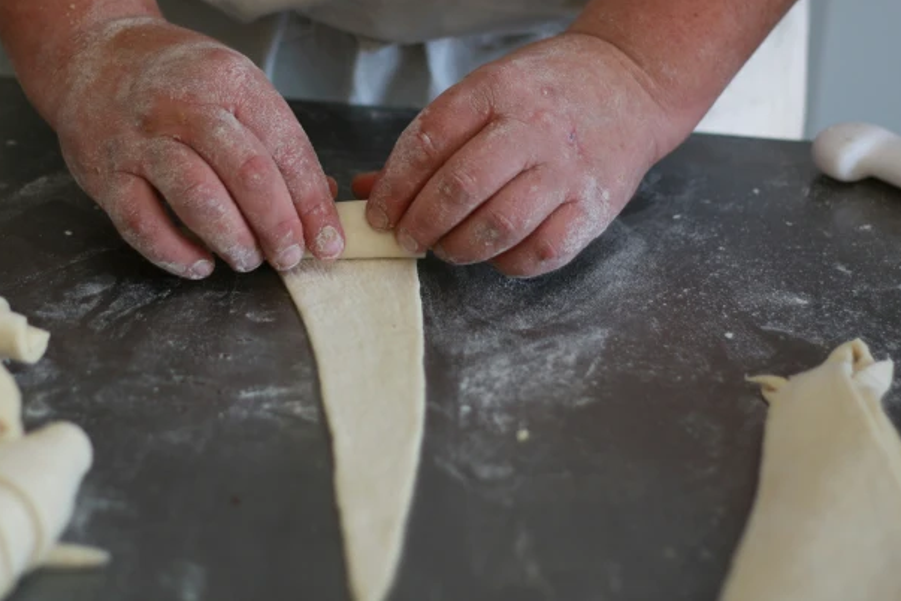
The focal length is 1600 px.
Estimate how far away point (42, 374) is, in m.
0.639
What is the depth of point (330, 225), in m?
0.696
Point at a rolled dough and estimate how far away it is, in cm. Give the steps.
Location: (366, 236)
Edges: (338, 211), (419, 257)
Size in the image = √((419 - 338)² + (257 - 211)²) = 93 px
Physical size ≈ 4.1 cm
Depth = focal length × physical size / size in the image = 1600 × 4.1 / 93 = 70.5 cm
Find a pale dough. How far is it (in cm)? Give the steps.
Location: (368, 398)
Edges: (362, 219), (380, 598)
Size in the image = √((380 - 362)² + (598 - 219)²) = 379 px
Physical size ≈ 15.2 cm
Depth = focal length × physical size / size in the image = 1600 × 15.2 / 379 = 64.2 cm
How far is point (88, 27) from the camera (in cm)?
73.9
